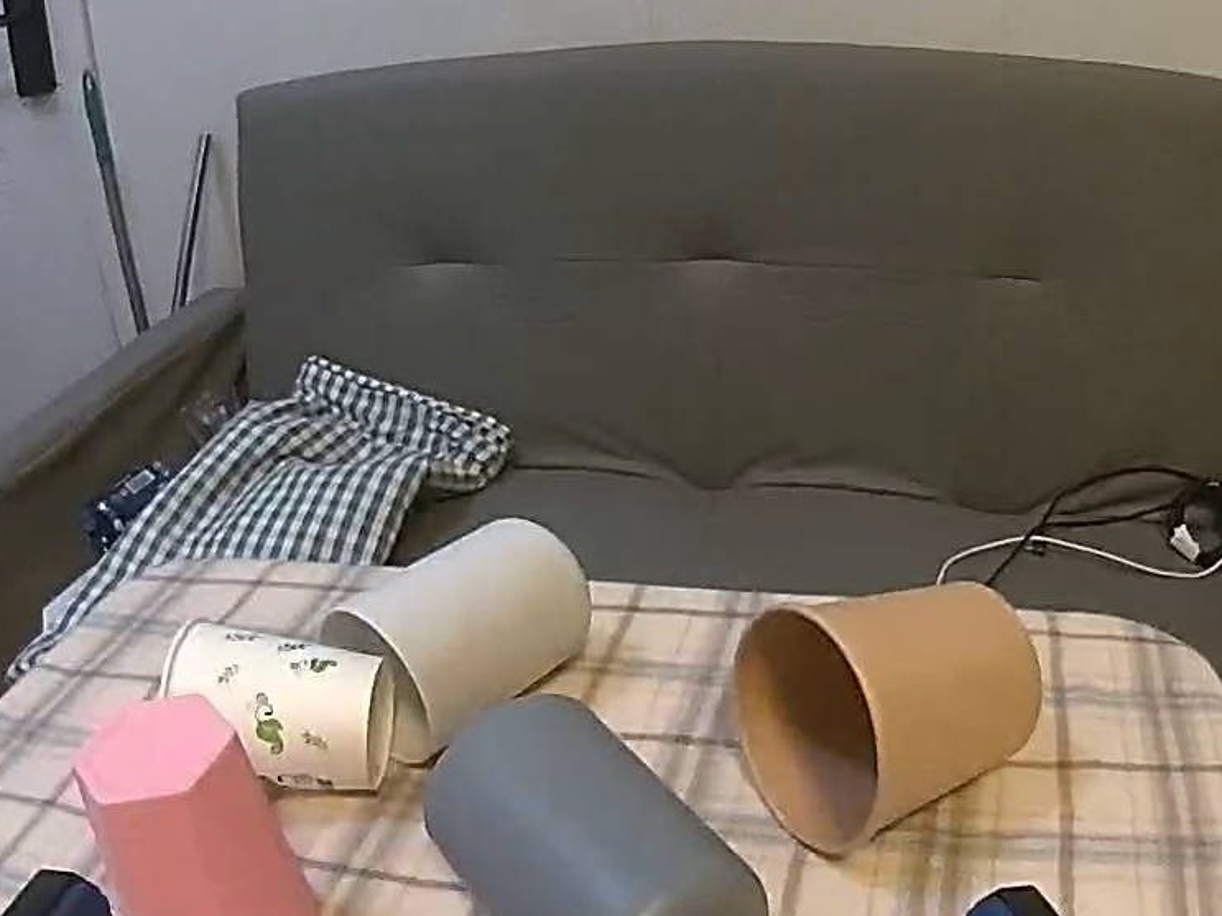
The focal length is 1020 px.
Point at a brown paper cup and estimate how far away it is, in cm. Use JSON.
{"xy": [874, 707], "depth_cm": 30.0}
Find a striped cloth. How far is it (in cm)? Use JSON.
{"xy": [308, 477], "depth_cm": 96.9}
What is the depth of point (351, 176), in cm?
106.0
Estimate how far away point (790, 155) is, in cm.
89.1
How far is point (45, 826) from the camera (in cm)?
38.7
